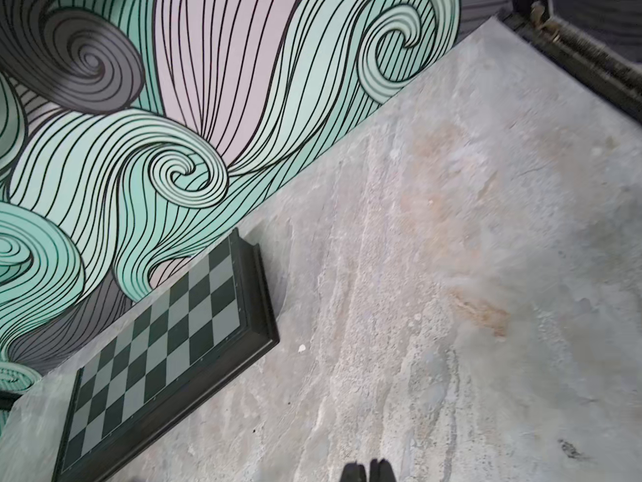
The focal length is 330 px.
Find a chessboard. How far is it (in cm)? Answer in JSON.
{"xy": [204, 329], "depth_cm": 35.6}
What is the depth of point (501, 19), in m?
0.355
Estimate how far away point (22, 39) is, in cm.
34.3
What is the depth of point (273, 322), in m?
0.351
